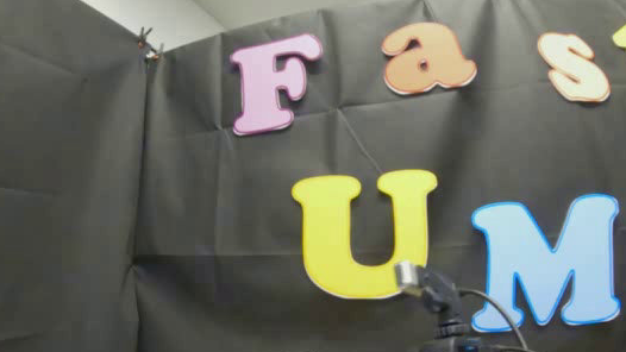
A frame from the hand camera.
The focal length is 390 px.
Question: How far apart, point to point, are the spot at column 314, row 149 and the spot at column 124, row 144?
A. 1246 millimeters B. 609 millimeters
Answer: B

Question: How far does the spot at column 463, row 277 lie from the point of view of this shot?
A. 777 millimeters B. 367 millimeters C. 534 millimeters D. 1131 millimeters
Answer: A

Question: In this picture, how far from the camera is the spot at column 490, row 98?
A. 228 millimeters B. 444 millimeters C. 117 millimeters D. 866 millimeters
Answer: D

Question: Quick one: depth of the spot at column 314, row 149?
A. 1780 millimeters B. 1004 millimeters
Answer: B

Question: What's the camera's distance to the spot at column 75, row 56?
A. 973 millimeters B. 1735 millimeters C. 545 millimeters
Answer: A

